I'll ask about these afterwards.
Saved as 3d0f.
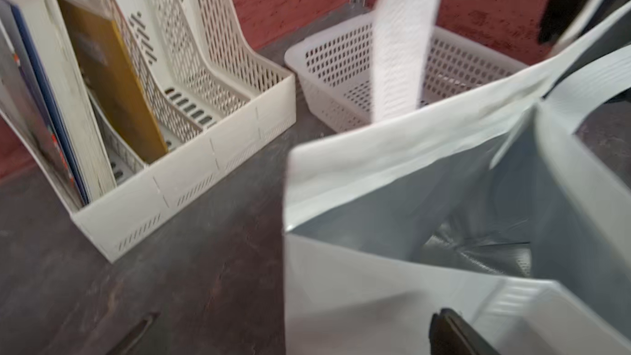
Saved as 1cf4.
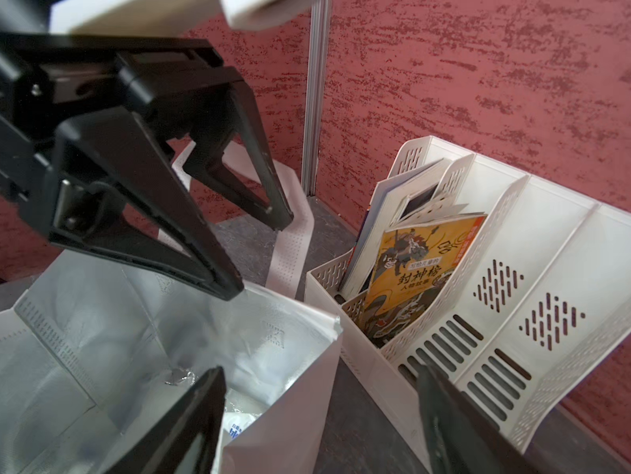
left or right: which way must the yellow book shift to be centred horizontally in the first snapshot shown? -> right
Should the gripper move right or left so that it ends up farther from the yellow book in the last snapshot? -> left
